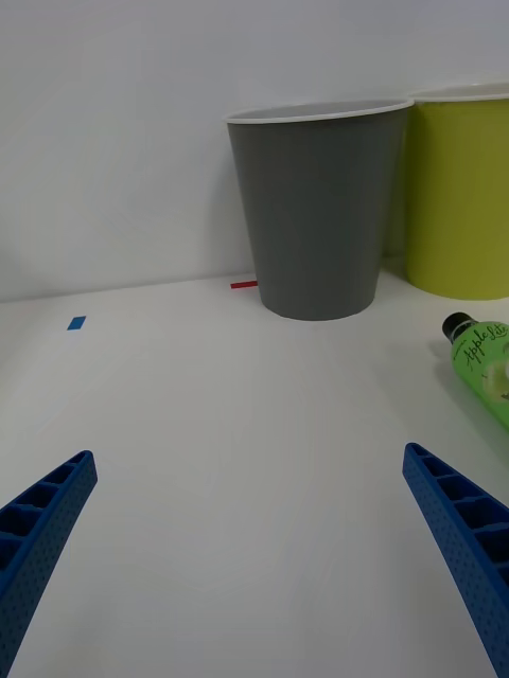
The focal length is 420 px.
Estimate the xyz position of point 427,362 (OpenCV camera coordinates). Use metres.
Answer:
(0.179, 0.022, 0.426)

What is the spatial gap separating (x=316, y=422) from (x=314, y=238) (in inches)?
7.96

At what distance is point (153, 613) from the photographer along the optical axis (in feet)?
0.789

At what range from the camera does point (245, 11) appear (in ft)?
1.608

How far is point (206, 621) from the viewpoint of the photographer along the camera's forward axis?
235 mm

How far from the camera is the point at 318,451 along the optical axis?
1.101 ft

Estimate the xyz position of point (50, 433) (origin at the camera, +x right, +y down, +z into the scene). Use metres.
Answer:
(-0.187, 0.086, 0.382)

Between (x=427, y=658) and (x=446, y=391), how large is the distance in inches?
8.92

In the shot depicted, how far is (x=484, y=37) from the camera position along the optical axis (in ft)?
1.718

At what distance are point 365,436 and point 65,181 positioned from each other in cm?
51.8

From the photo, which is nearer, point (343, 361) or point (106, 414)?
point (106, 414)

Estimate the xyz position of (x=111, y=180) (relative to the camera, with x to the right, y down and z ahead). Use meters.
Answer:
(-0.197, -0.224, 0.577)

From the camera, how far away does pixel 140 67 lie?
0.510 metres

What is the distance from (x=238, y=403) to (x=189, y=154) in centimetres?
36.5

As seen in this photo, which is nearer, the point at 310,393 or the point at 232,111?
the point at 310,393

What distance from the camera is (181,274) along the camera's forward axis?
65.9 centimetres

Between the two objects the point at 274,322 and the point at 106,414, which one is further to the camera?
the point at 274,322

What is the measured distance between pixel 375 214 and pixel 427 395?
20.5cm

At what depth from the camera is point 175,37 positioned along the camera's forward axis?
1.633 feet

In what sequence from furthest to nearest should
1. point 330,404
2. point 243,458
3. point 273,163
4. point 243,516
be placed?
1. point 273,163
2. point 330,404
3. point 243,458
4. point 243,516

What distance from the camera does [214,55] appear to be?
1.675 feet

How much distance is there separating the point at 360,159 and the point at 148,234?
0.339 meters

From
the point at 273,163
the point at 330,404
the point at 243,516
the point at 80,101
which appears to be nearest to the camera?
the point at 243,516
